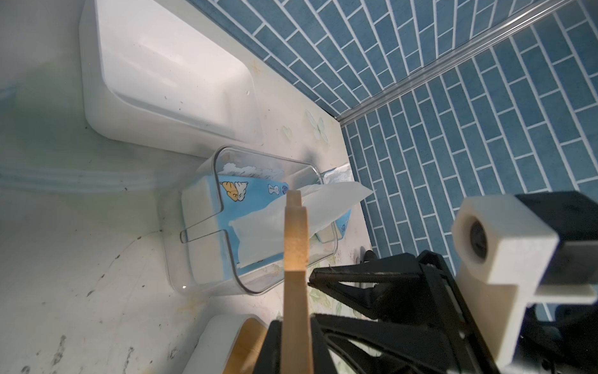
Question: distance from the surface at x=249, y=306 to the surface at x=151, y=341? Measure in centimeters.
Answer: 11.5

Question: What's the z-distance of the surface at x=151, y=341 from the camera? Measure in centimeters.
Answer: 18.3

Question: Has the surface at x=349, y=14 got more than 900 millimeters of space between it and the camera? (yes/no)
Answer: No

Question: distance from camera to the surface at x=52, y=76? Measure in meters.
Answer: 0.188

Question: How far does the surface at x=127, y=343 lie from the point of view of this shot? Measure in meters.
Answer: 0.171

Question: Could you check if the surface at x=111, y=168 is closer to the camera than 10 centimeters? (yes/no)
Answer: No

